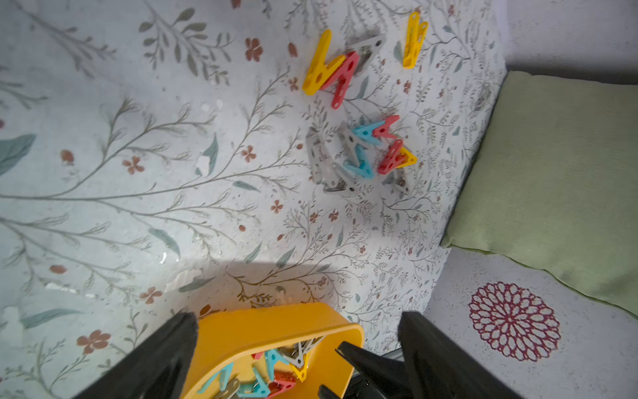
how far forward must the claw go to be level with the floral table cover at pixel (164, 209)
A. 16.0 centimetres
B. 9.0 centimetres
B
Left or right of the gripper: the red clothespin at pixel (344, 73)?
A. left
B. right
B
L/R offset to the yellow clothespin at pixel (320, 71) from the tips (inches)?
Right: 0.6 inches
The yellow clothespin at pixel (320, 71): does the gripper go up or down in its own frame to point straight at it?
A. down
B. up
B
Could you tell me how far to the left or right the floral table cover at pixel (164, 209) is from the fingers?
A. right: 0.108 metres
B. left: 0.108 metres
B
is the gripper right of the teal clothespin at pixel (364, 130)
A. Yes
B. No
B
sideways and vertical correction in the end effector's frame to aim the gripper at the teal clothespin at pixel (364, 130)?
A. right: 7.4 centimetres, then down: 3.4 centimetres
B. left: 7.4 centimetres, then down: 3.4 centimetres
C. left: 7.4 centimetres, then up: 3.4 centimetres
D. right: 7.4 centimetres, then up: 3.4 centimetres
D
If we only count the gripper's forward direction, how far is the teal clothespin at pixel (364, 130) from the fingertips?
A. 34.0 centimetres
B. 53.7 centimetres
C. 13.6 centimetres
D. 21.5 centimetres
D
